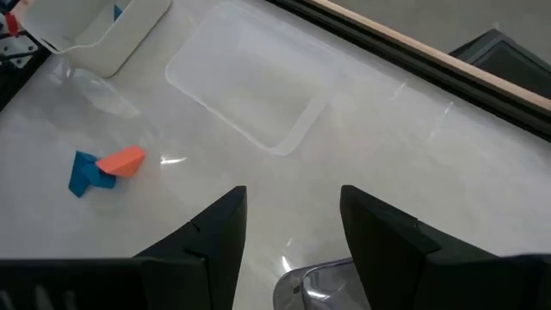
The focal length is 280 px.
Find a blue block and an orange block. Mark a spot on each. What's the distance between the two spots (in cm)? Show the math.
Blue block: pixel (102, 180), depth ≈ 38.0 cm
Orange block: pixel (119, 164), depth ≈ 37.0 cm
Gap across the image ≈ 3.6 cm
Depth gap = 38.0 − 37.0 = 1.0 cm
Distance = √(gap across the image² + depth gap²) = √(3.6² + 1.0²) = 3.7 cm
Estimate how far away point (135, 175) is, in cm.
39.7
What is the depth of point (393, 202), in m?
0.31
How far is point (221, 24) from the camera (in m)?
0.43
